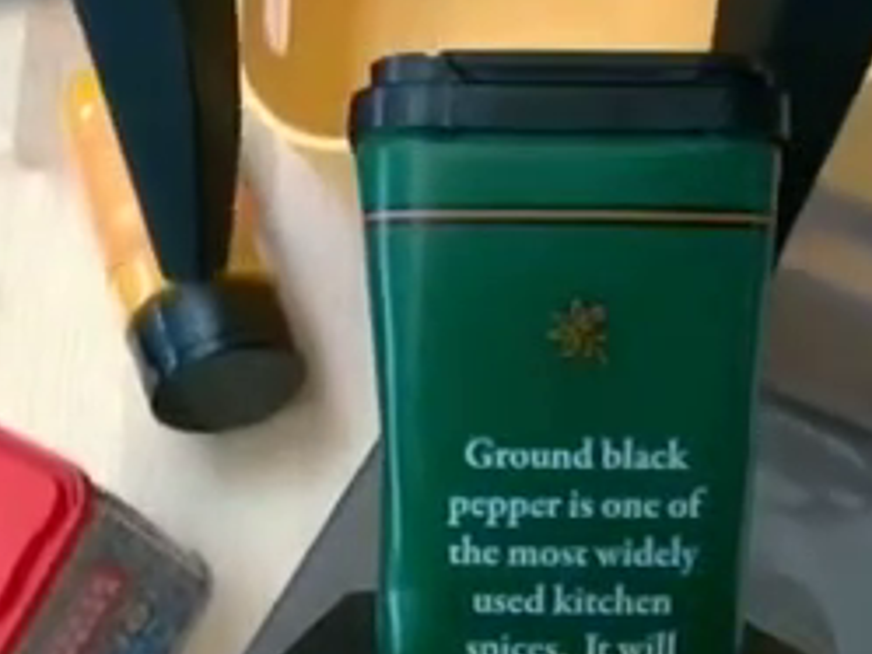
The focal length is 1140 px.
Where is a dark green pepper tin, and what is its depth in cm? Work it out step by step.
Position in the image: (569, 484)
Endpoints: (379, 563), (740, 563)
Apparent span = 740 - 379 = 361 px
Real span ≈ 2.6 cm
Distance = focal length · real span / apparent span = 1140 · 2.6 / 361 = 8.2 cm
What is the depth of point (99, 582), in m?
0.27
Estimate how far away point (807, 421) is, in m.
0.30
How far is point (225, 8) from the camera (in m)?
0.10
